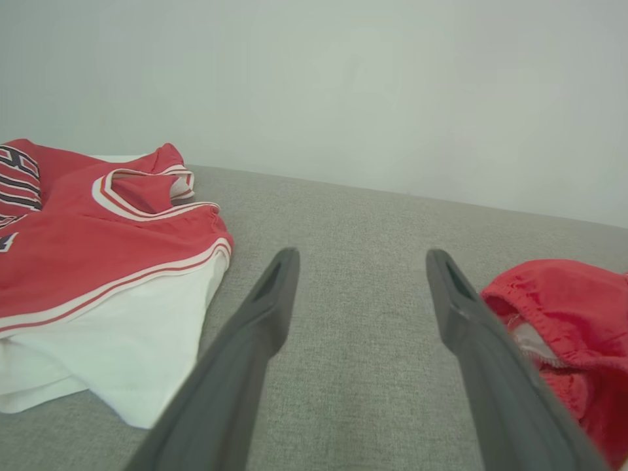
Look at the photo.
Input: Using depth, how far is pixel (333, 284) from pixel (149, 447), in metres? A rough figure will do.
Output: 0.20 m.
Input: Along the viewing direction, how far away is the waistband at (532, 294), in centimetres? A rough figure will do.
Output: 20 cm.
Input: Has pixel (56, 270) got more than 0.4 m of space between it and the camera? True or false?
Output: False.
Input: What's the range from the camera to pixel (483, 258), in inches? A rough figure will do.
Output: 11 in.
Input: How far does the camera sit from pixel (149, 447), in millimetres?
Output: 54 mm.
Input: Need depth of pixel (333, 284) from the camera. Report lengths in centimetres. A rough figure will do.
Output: 25 cm.
